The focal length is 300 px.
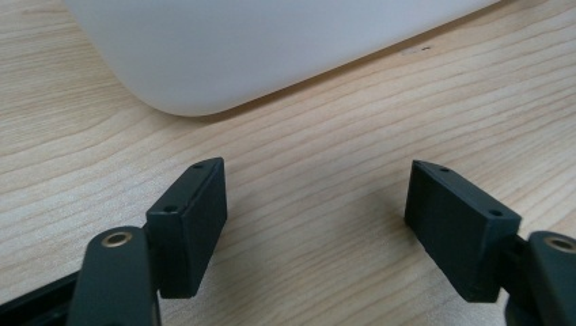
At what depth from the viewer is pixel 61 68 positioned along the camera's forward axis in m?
0.143

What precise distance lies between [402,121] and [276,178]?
0.061 metres

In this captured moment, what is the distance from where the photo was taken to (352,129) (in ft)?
0.415

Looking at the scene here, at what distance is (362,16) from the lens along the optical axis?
0.367ft

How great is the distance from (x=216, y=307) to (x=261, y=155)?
0.057m

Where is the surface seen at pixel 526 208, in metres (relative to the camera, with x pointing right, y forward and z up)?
(0.089, 0.109, -0.017)

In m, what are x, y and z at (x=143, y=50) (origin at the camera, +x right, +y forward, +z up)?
(-0.045, 0.092, 0.035)

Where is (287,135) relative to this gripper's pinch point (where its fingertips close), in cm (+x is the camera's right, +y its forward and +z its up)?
(-1.0, 1.2, 1.9)

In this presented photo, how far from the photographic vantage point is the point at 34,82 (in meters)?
0.138

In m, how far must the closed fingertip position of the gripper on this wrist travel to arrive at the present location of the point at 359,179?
0.018

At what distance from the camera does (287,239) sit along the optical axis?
4.09 inches

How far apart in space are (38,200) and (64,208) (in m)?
0.011

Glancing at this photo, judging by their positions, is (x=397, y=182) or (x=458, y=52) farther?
(x=458, y=52)

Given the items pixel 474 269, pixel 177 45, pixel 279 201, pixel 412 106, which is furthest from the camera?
pixel 412 106

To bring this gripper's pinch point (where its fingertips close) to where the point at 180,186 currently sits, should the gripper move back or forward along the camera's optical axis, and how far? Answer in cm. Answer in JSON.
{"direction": "back", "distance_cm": 3.7}

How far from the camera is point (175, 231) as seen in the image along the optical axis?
64mm

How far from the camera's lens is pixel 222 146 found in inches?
4.81

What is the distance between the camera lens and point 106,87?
13.7cm

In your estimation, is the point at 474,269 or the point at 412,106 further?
the point at 412,106

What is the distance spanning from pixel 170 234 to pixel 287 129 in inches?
2.88

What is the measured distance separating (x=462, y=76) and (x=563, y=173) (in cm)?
5.8

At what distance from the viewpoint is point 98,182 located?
11.3 cm

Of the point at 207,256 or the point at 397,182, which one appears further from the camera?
the point at 397,182

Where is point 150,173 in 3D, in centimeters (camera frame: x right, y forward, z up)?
(-5.4, 11.6, -0.4)

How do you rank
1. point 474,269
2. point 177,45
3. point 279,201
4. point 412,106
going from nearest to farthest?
point 474,269, point 177,45, point 279,201, point 412,106

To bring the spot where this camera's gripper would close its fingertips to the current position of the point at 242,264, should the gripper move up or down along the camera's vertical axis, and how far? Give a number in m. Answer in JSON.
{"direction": "down", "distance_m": 0.027}

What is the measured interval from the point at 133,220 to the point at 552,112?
182 millimetres
